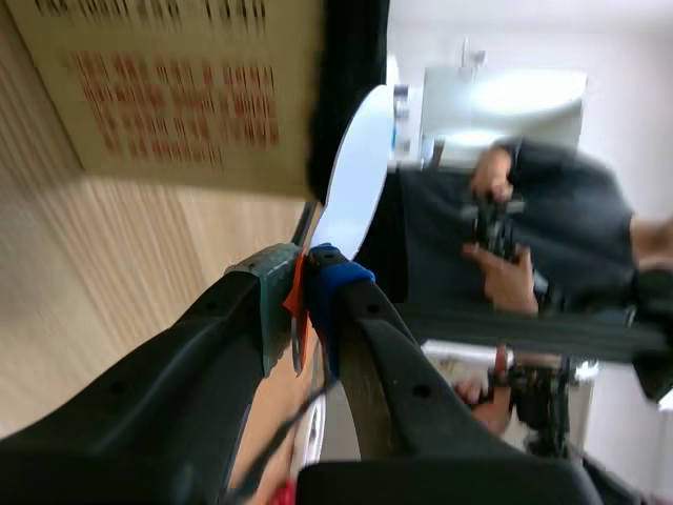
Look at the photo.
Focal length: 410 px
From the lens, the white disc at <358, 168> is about 15 cm away.
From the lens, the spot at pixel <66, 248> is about 16 cm away.
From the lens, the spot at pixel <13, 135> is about 13 cm away.
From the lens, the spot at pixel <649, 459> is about 242 cm away.
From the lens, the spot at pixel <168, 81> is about 13 cm away.
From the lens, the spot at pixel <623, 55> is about 237 cm away.
